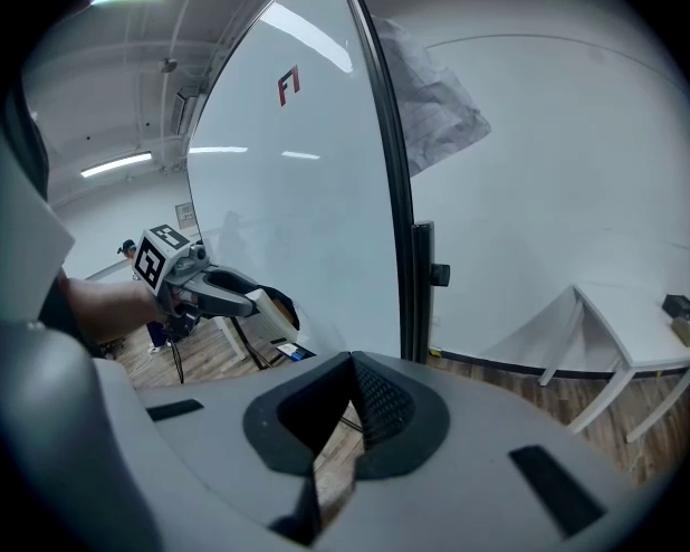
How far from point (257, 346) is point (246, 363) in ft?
0.75

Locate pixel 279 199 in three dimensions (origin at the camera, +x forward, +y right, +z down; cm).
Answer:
(27.6, -11.8, -13.7)

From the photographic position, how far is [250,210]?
35.3 cm

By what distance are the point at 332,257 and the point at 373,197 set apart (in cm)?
11.1

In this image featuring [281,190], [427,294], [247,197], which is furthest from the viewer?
[247,197]

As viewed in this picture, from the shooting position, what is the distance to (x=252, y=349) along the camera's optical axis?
1.15 meters

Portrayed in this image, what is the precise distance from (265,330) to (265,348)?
67.92 inches

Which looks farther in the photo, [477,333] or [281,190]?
[477,333]

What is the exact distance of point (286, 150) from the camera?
22.4cm

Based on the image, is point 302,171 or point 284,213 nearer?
point 302,171

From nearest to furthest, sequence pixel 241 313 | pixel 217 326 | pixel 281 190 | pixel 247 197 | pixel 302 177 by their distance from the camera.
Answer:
pixel 241 313 < pixel 302 177 < pixel 281 190 < pixel 247 197 < pixel 217 326

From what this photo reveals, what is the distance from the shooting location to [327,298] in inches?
11.95

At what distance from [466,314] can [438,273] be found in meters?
1.13

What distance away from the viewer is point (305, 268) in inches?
12.12

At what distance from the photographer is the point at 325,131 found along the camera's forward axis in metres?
0.18

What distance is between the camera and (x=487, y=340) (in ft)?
3.10

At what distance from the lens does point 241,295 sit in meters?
0.21

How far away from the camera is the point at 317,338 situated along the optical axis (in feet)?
1.27

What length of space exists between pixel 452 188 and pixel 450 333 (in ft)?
3.27

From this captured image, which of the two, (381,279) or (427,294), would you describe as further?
(381,279)

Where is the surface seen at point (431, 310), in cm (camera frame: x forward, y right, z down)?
(19.1, 10.6, 4.2)

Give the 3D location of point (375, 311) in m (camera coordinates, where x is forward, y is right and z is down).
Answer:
(0.247, 0.046, 0.053)

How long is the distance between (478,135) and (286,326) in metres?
0.36
